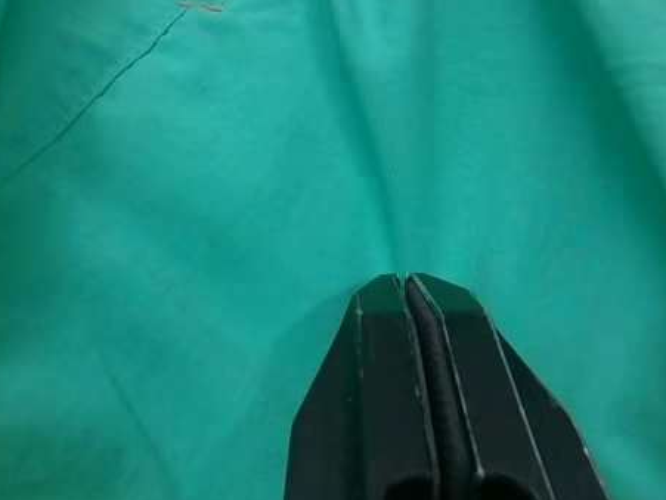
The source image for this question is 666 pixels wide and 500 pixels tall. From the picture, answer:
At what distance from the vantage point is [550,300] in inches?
3.70

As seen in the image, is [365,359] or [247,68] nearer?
[365,359]

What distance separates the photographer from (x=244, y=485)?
85mm

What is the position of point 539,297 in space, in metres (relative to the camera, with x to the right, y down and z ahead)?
(0.034, 0.008, 0.094)

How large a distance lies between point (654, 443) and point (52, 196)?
0.336 ft

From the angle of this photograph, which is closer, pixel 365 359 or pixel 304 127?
pixel 365 359

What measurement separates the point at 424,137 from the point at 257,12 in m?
0.04

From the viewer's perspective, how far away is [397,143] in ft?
0.35

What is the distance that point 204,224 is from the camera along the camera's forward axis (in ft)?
0.33

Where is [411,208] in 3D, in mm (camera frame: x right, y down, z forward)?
(14, -7, 104)

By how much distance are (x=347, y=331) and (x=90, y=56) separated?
77 mm

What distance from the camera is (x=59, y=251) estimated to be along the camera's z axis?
0.10 metres

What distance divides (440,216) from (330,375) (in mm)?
44

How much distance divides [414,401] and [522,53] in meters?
0.07

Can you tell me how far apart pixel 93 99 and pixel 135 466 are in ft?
0.22

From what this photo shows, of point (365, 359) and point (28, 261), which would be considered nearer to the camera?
point (365, 359)

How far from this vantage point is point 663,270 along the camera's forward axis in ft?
0.29

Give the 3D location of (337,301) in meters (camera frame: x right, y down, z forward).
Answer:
(0.001, 0.009, 0.098)

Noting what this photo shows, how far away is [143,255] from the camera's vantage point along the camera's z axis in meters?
0.10

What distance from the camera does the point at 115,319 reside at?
0.09 metres

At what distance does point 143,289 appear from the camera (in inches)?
3.77
